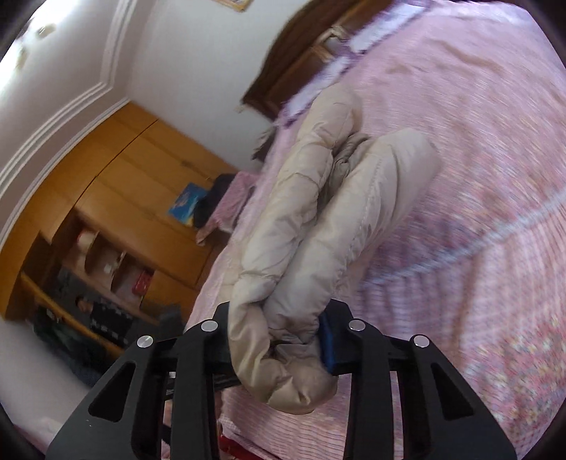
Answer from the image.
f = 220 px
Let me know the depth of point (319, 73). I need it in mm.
1346 millimeters
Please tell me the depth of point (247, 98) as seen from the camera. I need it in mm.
1855 millimeters
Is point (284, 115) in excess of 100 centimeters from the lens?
Yes
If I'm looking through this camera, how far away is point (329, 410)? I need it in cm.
14.2 centimeters
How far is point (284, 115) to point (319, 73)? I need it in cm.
46.5 centimeters
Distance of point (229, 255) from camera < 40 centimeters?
No
